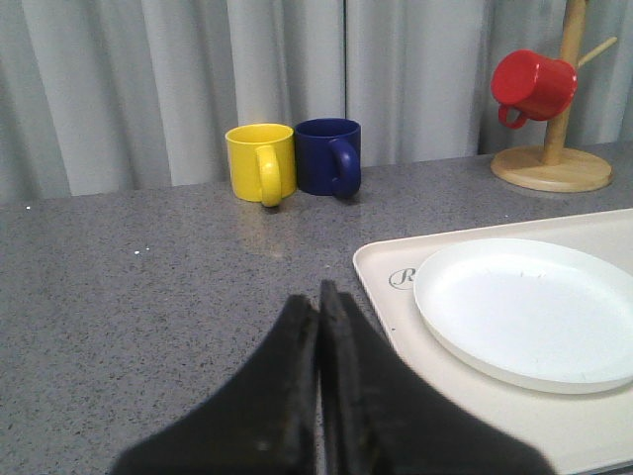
(1) how far the point at 514,442 from the point at 336,115
(Unit: millimetres) Leave out the unit.
Solution: 649
(2) Where along the depth axis is the point at 100,112, counting from the camera in millimetres? Leave out the unit.
Solution: 645
(3) How far apart, point to point, are the point at 22,188 and the point at 462,307 in millimetres? Leave out the unit.
Solution: 624
(4) Estimate how far from the lens the point at 22,188 is. (Unit: millimetres) Leave out the unit.
Solution: 696
